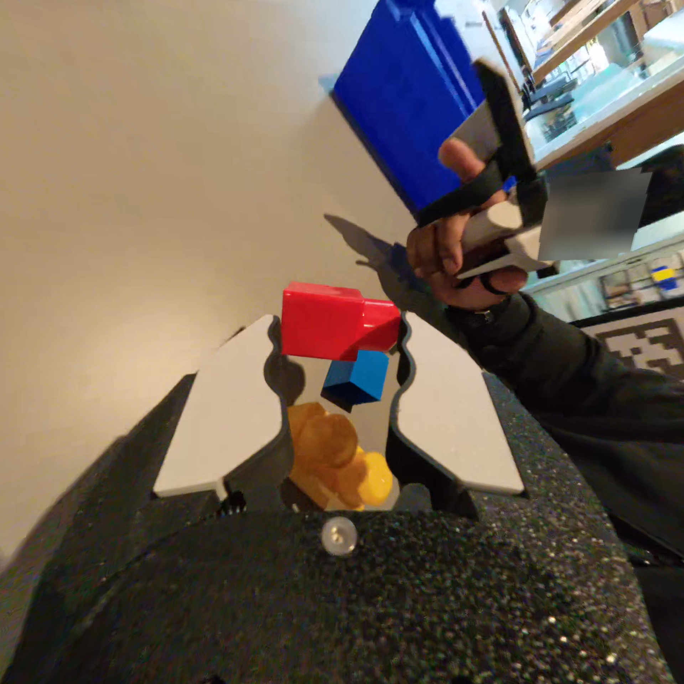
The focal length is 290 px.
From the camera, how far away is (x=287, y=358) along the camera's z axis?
8.03 inches

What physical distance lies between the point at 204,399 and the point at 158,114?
0.216 meters

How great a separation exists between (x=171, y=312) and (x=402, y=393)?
0.142 m

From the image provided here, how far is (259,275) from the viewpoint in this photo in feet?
0.680

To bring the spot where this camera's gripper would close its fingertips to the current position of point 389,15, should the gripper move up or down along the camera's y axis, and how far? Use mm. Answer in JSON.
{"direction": "up", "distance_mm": 302}

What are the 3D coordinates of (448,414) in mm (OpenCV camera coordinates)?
(29, 20, 79)

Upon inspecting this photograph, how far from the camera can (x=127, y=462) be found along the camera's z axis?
0.065 m

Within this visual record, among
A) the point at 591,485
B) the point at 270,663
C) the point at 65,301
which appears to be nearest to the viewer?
the point at 270,663

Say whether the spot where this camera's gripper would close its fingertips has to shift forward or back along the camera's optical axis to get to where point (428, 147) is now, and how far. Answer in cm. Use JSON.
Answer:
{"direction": "forward", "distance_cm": 19.7}

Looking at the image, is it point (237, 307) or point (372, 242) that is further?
point (372, 242)

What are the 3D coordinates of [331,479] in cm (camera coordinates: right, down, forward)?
(-0.6, 7.2, 15.1)

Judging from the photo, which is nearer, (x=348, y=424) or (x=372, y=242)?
(x=348, y=424)

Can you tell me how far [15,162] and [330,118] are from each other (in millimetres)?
287

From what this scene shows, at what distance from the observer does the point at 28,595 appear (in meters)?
0.105

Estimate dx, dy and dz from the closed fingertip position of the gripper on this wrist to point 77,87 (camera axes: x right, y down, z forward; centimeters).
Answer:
(-15.0, -13.5, 1.9)

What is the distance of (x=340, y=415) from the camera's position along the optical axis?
15.1cm

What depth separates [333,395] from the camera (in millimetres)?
222

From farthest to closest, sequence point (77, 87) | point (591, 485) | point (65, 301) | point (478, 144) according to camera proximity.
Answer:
point (591, 485) > point (478, 144) > point (77, 87) > point (65, 301)

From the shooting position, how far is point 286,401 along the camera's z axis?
0.638ft

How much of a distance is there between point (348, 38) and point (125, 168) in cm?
42.8

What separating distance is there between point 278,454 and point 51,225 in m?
0.165

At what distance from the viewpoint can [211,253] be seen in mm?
188

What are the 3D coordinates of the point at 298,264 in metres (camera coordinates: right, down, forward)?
(-0.036, -0.063, 0.234)

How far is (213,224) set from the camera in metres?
0.195

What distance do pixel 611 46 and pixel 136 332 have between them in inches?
300.54

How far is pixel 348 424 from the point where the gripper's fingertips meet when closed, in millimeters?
54

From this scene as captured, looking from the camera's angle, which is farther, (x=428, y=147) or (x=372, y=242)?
(x=428, y=147)
